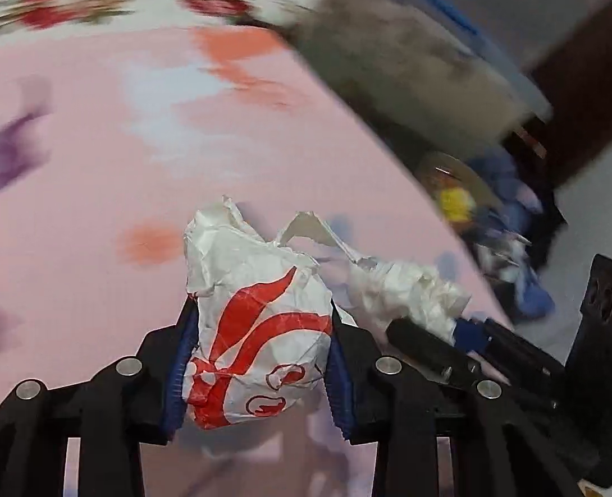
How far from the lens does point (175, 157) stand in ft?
0.763

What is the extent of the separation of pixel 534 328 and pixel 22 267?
1087 mm

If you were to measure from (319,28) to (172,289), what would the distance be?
55.6 centimetres

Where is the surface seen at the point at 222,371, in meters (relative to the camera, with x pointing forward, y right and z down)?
(0.090, -0.022, 0.035)

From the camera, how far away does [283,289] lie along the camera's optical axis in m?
0.098

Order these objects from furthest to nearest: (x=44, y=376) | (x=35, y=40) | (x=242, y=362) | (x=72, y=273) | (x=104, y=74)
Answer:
1. (x=35, y=40)
2. (x=104, y=74)
3. (x=72, y=273)
4. (x=44, y=376)
5. (x=242, y=362)

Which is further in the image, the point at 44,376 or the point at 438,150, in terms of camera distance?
the point at 438,150

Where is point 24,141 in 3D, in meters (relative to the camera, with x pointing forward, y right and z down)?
(0.172, -0.194, -0.072)

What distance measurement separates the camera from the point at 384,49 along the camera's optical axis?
50.0cm

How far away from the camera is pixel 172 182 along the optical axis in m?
0.221

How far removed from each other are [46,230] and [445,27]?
0.557 meters

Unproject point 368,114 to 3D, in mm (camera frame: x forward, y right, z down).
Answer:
(599, 120, -244)

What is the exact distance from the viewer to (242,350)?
9.1 cm

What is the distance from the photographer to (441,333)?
7.54 inches

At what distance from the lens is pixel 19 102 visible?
0.598 ft

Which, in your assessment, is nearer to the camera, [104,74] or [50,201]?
[50,201]

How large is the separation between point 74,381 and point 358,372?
0.450 feet

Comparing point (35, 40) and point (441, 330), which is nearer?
point (441, 330)

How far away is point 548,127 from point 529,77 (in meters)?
0.753

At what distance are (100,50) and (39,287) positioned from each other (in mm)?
254

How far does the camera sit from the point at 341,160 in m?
0.329

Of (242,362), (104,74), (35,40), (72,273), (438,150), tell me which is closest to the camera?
(242,362)

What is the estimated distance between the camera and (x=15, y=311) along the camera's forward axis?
0.128 meters
